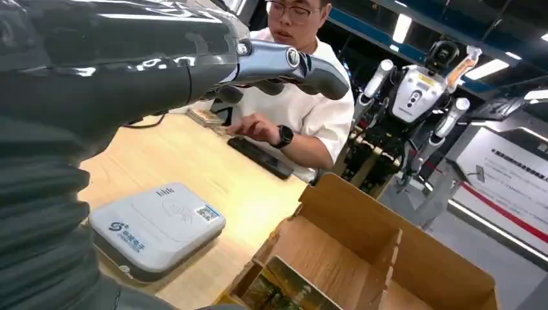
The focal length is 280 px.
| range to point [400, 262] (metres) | 0.286 |
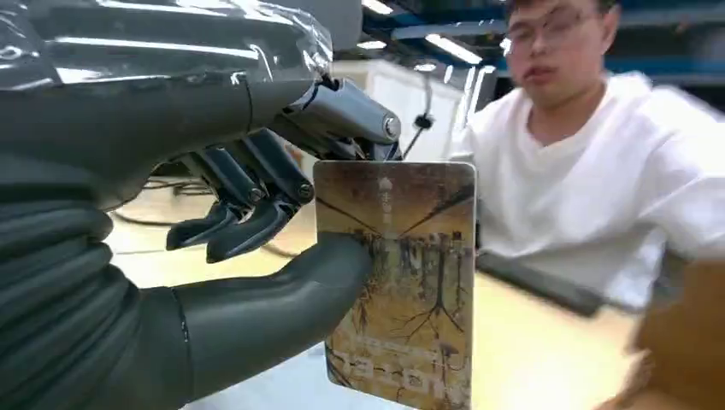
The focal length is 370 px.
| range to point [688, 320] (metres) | 0.135 |
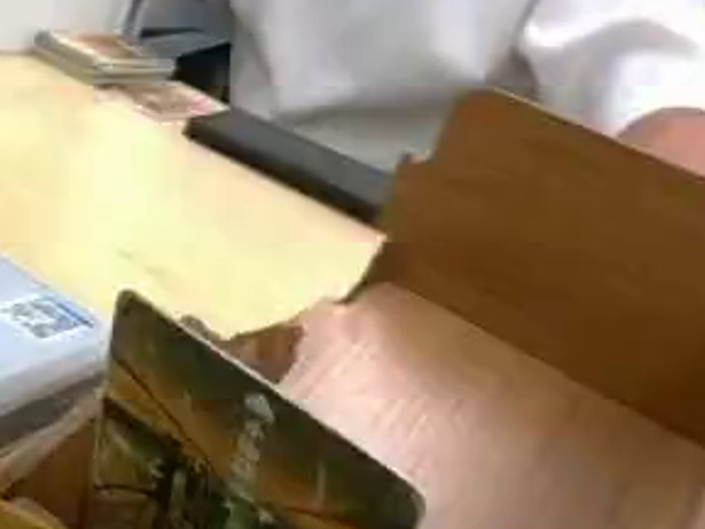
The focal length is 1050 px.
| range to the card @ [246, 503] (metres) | 0.160 |
